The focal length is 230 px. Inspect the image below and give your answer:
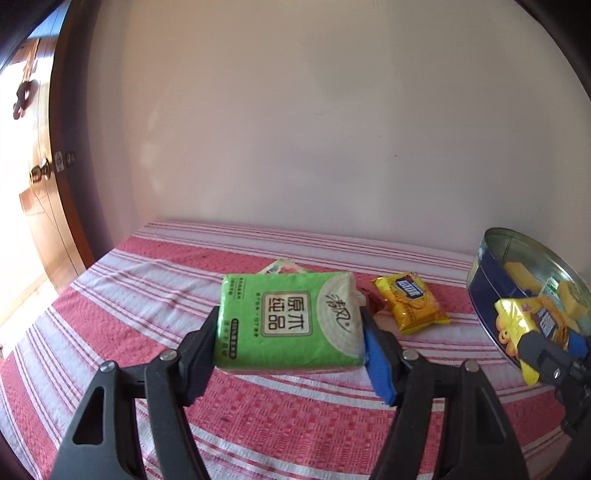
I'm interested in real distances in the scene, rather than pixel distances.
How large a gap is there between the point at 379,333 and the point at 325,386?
93mm

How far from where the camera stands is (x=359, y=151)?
293 mm

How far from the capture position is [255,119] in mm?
304

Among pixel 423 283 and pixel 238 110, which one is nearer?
pixel 423 283

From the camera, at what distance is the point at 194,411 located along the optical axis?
0.125 meters

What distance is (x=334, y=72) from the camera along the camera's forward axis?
9.46 inches

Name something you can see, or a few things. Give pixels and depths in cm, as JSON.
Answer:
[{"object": "red-and-white striped tablecloth", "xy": [148, 295], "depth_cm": 23.4}, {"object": "green tissue pack", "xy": [288, 319], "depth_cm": 9.3}]

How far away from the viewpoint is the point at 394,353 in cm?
7.4

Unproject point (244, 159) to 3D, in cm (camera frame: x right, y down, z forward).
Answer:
(-7.4, -15.3, 34.2)

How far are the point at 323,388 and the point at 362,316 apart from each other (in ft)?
0.290

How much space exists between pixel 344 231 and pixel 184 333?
0.917 ft

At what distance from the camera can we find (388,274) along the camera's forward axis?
10.54 inches

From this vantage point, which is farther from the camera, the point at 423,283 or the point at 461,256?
the point at 461,256

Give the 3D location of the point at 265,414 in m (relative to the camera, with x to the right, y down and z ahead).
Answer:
(-0.017, 0.114, 0.129)

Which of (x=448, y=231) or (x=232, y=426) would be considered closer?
(x=232, y=426)

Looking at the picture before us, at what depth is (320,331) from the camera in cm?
8.9

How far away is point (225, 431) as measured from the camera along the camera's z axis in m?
0.115

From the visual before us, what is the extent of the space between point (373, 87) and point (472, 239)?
0.971ft
